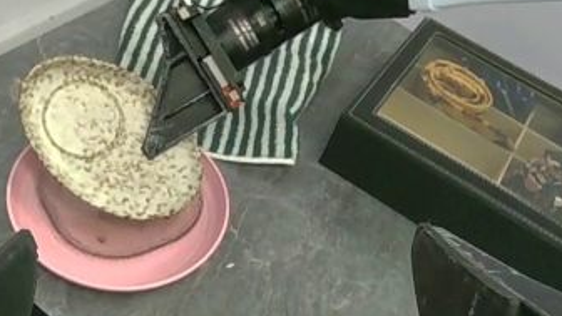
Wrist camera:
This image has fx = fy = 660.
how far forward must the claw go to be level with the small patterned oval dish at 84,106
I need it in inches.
Around 12.3 in forward.
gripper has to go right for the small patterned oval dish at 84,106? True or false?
False
